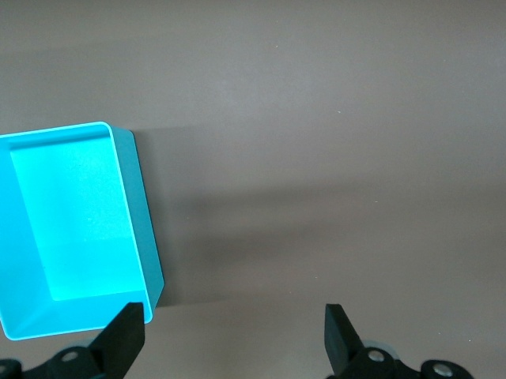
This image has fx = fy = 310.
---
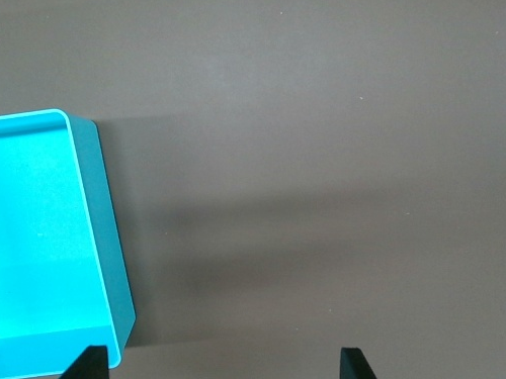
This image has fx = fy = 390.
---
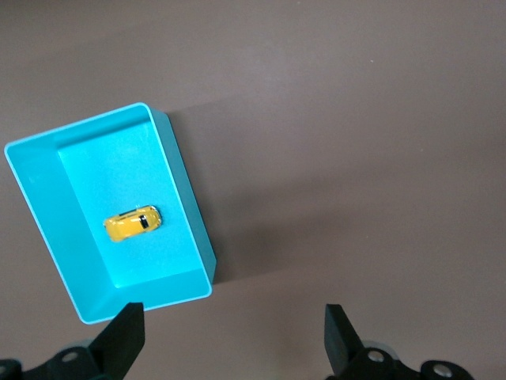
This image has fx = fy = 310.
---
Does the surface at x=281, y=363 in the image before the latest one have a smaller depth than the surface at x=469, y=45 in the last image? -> no
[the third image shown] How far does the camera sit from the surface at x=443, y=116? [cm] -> 51.7
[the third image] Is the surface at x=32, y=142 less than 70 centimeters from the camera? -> yes
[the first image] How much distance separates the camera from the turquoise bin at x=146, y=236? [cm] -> 52.3
